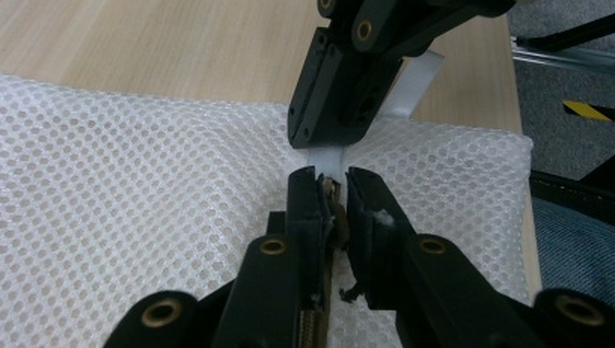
For the log: distance between the white strip at column 418, row 82 and the spot at pixel column 299, row 208, in centimeters? A rough figure will do.
Answer:
Best guess: 7 centimetres.
The spot at pixel column 33, row 109 is how far from the spot at pixel column 180, row 219, in centimeters? A rough figure will do.
Answer:
I'd say 7 centimetres.
In the actual world, the spot at pixel column 142, row 211 is how far from the spot at pixel column 146, row 77, in centimeters? A rough figure will do.
Answer:
About 6 centimetres.
I want to know how far the white strip at column 418, row 82 is from the camera. Give it in centimeters. A rough figure will do.
Answer:
I'd estimate 12 centimetres.
How far is the spot at pixel column 56, row 134 away from the spot at pixel column 407, row 139, in centimeters? A rough figure will do.
Answer:
Roughly 13 centimetres in a straight line.
So which is further, the spot at pixel column 142, row 211 or the spot at pixel column 146, row 77?
Answer:
The spot at pixel column 146, row 77, by depth.
In this picture, how far from the camera is the spot at pixel column 180, row 219, in centimeters? A rough figure will do.
Answer:
Looks like 11 centimetres.
For my depth test, please say which of the spot at pixel column 407, row 139 and the spot at pixel column 299, row 208 is the farther object.
Answer:
I'd go with the spot at pixel column 407, row 139.
